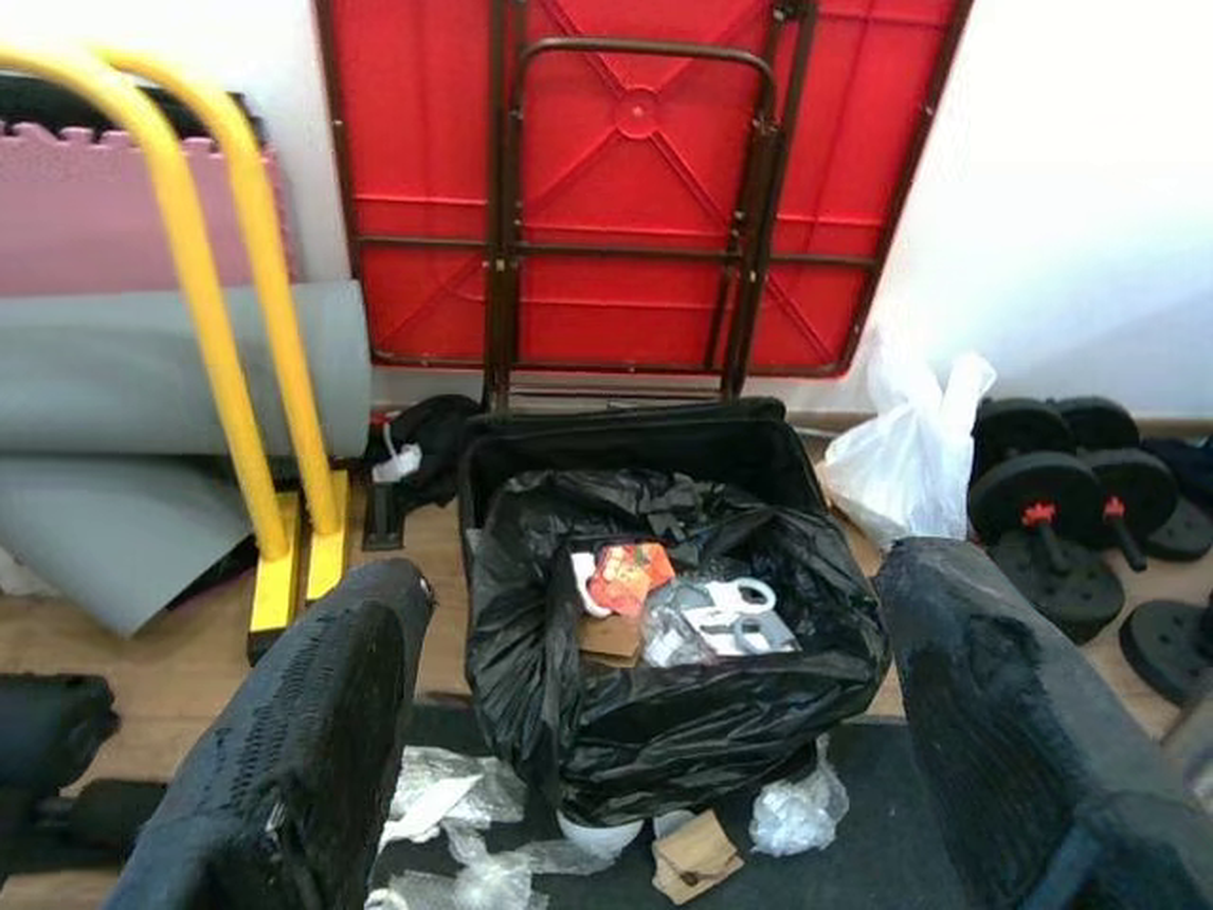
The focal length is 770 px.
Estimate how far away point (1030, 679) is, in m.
0.070
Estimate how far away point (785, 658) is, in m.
0.864
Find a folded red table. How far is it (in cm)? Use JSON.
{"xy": [633, 181], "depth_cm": 109.6}
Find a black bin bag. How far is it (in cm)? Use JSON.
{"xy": [662, 628], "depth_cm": 94.3}
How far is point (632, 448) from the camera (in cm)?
103.8
